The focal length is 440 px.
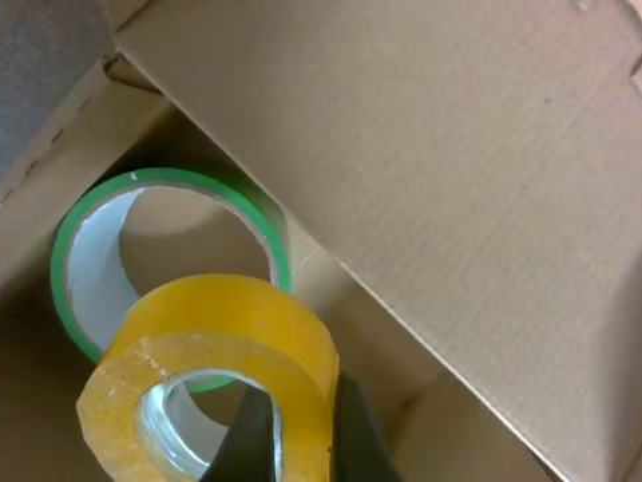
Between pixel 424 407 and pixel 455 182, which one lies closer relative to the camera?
pixel 455 182

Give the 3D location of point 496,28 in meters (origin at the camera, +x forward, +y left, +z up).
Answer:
(0.135, -0.054, 0.065)

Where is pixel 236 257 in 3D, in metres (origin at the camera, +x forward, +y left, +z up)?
(0.213, 0.042, -0.008)

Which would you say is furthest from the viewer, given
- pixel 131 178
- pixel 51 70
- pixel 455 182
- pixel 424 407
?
pixel 424 407

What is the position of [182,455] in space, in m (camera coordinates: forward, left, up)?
(0.105, 0.034, -0.053)

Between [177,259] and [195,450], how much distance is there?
12.0 centimetres

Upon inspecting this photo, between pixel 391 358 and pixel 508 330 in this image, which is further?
pixel 391 358

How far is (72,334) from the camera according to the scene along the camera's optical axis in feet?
0.551

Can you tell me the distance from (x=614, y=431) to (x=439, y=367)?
3.84 inches

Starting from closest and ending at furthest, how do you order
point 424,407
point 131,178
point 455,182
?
point 455,182 < point 131,178 < point 424,407

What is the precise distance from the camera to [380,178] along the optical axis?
121 mm

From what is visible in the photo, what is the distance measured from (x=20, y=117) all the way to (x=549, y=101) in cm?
21.6

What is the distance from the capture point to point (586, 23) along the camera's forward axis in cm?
14.7

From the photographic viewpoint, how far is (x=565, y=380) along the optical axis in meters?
0.140

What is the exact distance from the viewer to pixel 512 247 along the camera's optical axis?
135 millimetres

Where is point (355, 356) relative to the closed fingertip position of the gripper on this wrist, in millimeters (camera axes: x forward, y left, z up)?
(136, -22, -27)

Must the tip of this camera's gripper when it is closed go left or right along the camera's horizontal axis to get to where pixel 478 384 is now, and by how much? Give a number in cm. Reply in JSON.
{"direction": "right", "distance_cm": 5.0}

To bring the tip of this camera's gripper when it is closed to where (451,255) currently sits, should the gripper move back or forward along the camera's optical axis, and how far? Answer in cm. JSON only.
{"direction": "forward", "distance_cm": 3.3}

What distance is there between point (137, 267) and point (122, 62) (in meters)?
0.129

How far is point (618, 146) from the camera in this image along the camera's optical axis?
15.0cm

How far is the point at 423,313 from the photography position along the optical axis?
12.5 cm

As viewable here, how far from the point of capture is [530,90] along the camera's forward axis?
0.454 ft

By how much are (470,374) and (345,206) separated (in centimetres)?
6.2

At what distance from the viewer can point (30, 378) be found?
18.3 centimetres

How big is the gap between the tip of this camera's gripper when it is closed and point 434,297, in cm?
5.1

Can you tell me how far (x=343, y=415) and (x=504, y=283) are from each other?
8.1 cm

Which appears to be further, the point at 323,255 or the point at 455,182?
the point at 323,255
